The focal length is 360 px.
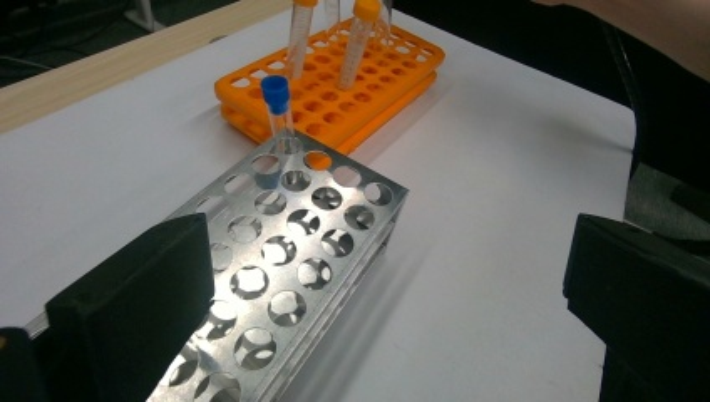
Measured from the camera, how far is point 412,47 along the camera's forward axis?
418mm

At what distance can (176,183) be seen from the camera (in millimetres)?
305

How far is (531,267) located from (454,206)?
8.2 centimetres

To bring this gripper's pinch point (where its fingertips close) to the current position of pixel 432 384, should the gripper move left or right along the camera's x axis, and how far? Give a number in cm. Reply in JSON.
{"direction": "right", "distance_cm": 4.1}

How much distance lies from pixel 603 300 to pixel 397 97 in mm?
323

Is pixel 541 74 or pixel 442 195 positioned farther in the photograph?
pixel 541 74

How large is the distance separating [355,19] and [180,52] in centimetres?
28.8

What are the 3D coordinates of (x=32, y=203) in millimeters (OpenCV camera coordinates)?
(-244, 2, 273)

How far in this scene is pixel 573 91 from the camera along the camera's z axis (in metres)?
0.502

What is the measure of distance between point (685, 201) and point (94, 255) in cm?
181.3

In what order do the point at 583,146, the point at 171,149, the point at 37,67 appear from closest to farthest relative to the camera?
the point at 171,149, the point at 583,146, the point at 37,67

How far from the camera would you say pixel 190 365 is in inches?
6.08

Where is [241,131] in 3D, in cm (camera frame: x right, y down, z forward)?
(-10.6, -6.5, 34.1)

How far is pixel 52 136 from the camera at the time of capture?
316mm

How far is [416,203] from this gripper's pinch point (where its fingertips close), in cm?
22.4

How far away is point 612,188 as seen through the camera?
390 mm

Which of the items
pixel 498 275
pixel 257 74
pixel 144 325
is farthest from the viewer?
pixel 257 74

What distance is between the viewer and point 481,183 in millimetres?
362

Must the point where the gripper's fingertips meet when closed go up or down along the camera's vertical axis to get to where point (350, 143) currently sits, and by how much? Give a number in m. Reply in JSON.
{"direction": "up", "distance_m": 0.060}

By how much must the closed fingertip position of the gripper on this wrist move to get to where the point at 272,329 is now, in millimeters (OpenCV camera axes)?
(-48, 52, 56)

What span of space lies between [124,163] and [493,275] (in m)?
0.324

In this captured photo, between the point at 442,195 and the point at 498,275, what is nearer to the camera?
the point at 498,275

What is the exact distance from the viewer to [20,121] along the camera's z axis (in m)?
0.350

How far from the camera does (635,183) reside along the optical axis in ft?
4.641

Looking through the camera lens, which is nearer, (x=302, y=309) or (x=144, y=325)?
(x=144, y=325)

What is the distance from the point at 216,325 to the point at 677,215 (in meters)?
1.714

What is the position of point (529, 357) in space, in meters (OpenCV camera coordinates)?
(0.125, 0.112, 0.258)
